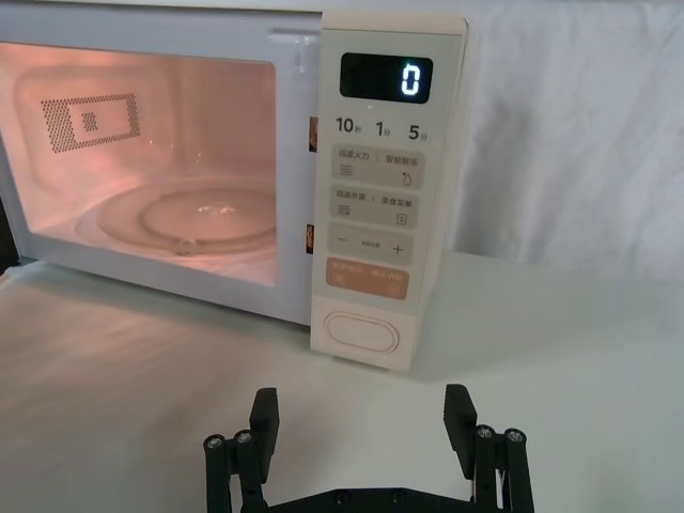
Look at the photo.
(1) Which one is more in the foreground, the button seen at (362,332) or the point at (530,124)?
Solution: the button seen at (362,332)
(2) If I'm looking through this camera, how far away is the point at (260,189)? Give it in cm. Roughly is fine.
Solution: 56 cm
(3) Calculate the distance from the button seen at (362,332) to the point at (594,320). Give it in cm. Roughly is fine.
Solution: 27 cm
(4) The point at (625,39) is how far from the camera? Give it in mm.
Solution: 488 mm
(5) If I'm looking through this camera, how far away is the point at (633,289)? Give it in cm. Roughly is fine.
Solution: 49 cm
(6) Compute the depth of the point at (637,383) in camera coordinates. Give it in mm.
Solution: 347 mm
